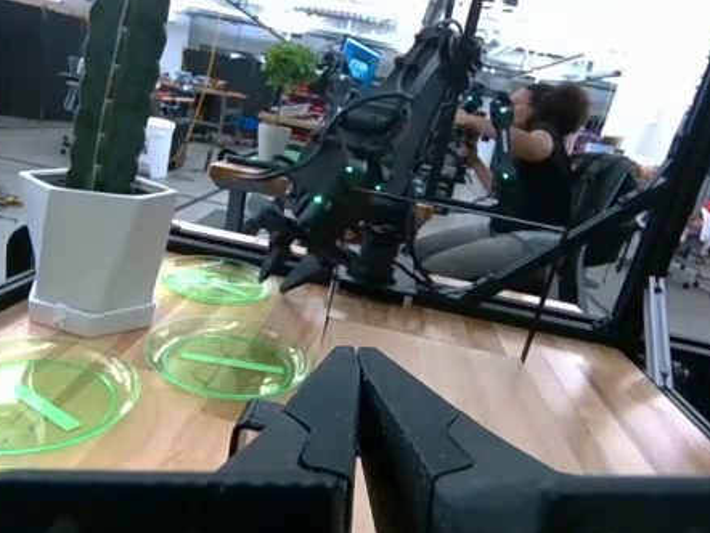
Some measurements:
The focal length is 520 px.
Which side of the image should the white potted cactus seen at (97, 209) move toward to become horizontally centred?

Right.

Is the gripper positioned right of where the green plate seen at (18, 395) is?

Yes.

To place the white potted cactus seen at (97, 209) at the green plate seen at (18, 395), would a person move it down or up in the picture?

Down.

